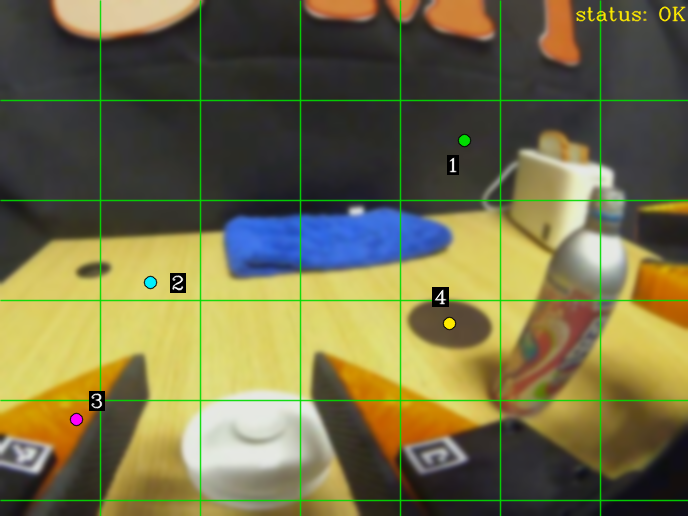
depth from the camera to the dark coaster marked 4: 39.1cm
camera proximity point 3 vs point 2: point 3
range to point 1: 62.8cm
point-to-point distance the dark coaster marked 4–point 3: 37.1cm
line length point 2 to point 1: 61.4cm
